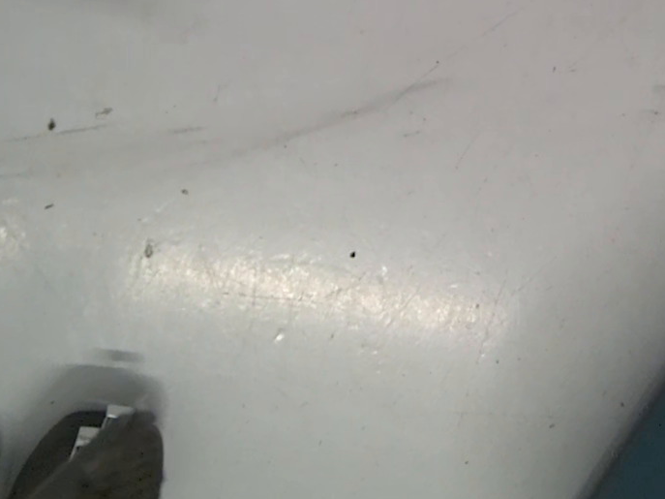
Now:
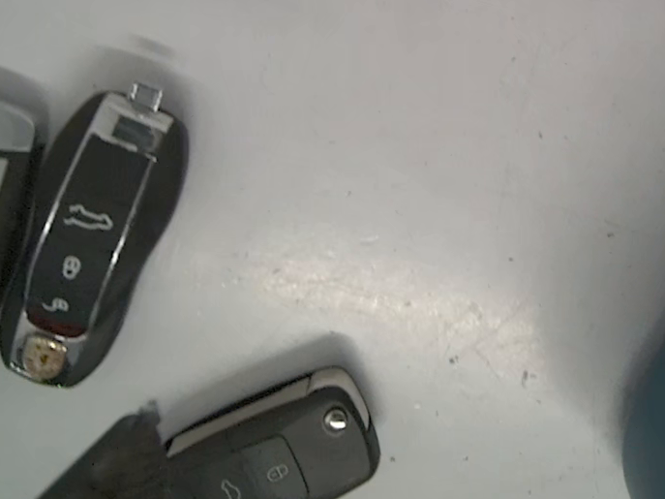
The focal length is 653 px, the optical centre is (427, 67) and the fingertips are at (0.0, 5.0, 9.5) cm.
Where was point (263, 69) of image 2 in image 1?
[238, 355]
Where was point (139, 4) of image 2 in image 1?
[104, 320]
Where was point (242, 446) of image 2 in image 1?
out of view
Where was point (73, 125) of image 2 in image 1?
[39, 456]
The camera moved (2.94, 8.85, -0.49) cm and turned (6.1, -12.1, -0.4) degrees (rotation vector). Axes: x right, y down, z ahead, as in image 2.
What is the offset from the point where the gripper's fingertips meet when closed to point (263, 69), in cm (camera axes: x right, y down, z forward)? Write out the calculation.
Same point in image 1: (238, 355)
Lens distortion: small
With the camera's turn undone = (238, 355) rotated by (-6.1, 12.1, 0.4) degrees = (373, 428)
Disparity in y = 428 - 69 = 359 px
Pixels from centre = 428 - 67 = 361 px
Depth = (focal length * move down - pixels from centre * move ahead) / disparity = (653 * 8.85 - 361 * (-0.49)) / 359 = (5779.05 - (-176.89)) / 359 = 5955.94 / 359 = 16.6 cm
Right of the camera = (x - centre x) * depth / focal length = (263 - 427) * 16.6 / 653 = -4.2 cm
Down from the camera = (y - centre y) * depth / focal length = (69 - 67) * 16.6 / 653 = 0.1 cm
From the fingertips = (right, down, depth) - fingertips = (-4.2, 0.1, 16.6) - (0.0, 5.0, 9.5) = (-4.2, -4.9, 7.1) cm
Between the fingers? no
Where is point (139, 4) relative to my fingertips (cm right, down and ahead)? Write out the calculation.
Same point in image 1: (104, 320)
Lens distortion: small
With the camera's turn undone = (104, 320) rotated by (-6.1, 12.1, 0.4) degrees = (249, 378)
Disparity in y = 378 - 4 = 374 px
Pixels from centre = 378 - 67 = 311 px
Depth = (focal length * move down - pixels from centre * move ahead) / disparity = (653 * 8.85 - 311 * (-0.49)) / 374 = (5779.05 - (-152.39)) / 374 = 5931.44 / 374 = 15.9 cm
Right of the camera = (x - centre x) * depth / focal length = (139 - 427) * 15.9 / 653 = -7.0 cm
Down from the camera = (y - centre y) * depth / focal length = (4 - 67) * 15.9 / 653 = -1.5 cm
From the fingertips = (right, down, depth) - fingertips = (-7.0, -1.5, 15.9) - (0.0, 5.0, 9.5) = (-7.0, -6.5, 6.4) cm
Between the fingers? no
